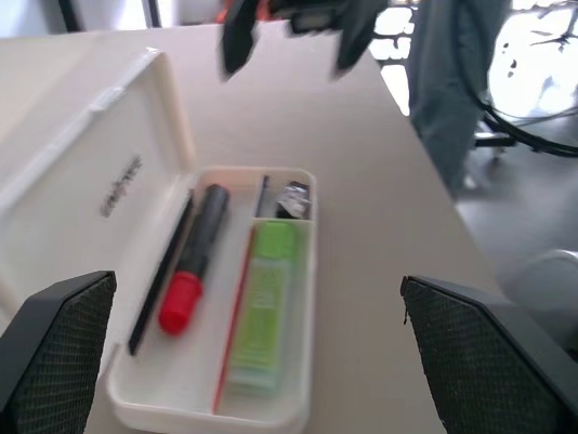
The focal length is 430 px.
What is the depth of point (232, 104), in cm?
43.1
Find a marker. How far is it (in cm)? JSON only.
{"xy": [184, 289], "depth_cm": 23.1}
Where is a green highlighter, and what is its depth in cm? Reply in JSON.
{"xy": [254, 363], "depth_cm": 19.3}
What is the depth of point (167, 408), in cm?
18.4
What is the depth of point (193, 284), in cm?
23.5
